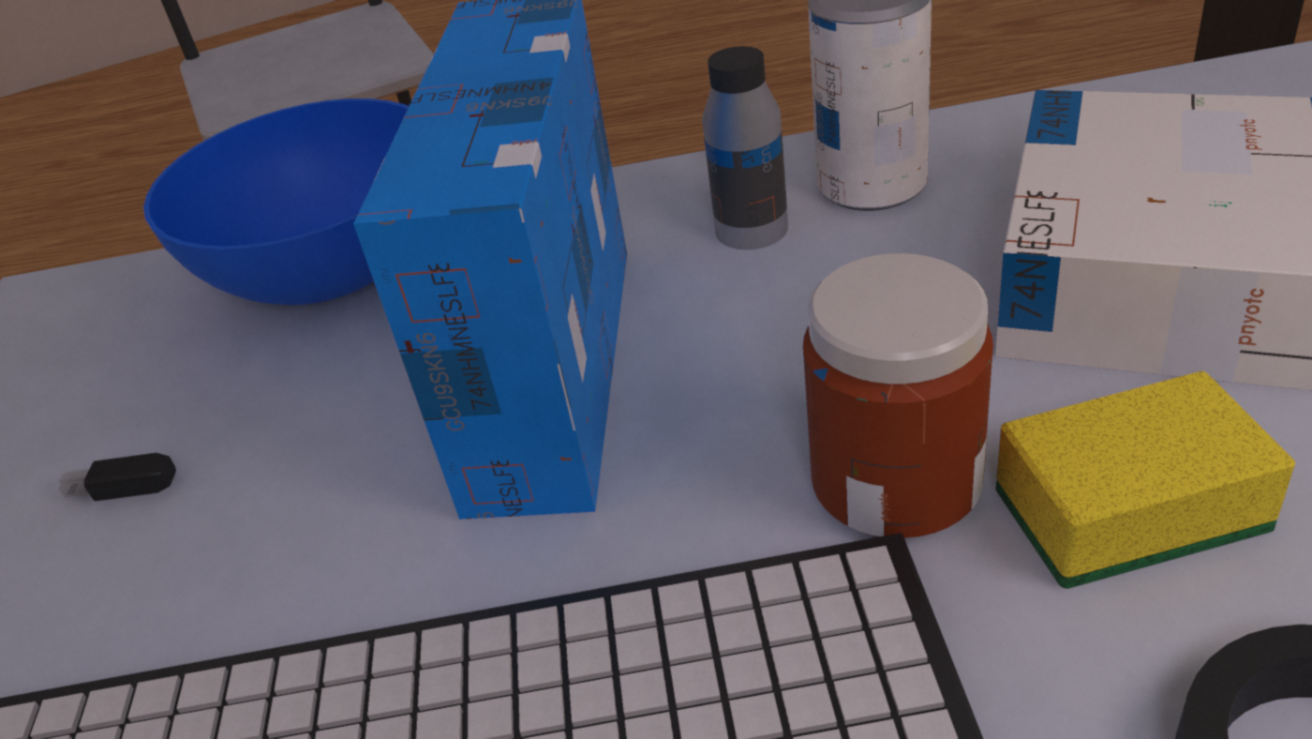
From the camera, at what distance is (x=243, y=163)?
0.714 m

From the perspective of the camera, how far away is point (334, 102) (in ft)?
2.350

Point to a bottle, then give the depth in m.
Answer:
(744,151), 0.609 m

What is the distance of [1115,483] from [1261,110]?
26.6cm

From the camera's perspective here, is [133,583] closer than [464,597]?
No

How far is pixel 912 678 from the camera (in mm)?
398

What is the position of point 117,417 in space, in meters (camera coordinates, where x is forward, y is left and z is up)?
(0.607, 0.292, -0.026)

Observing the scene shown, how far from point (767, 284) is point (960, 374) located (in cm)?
21.5

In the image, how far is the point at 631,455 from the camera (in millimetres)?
530

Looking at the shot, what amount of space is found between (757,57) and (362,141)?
0.277 m

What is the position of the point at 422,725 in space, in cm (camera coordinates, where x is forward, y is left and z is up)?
(41.0, 8.6, -13.0)

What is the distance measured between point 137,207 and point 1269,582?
2.828 m

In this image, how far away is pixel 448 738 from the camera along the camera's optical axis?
40.4cm

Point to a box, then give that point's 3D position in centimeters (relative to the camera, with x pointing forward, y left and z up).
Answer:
[504,258], at (41.8, 5.6, 4.1)

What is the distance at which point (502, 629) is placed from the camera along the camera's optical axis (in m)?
0.439

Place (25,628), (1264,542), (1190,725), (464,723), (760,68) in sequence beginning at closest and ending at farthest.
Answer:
(1190,725)
(464,723)
(1264,542)
(25,628)
(760,68)

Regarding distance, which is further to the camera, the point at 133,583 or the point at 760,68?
the point at 760,68

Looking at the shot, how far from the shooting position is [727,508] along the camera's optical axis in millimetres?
496

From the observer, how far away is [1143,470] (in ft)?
1.404
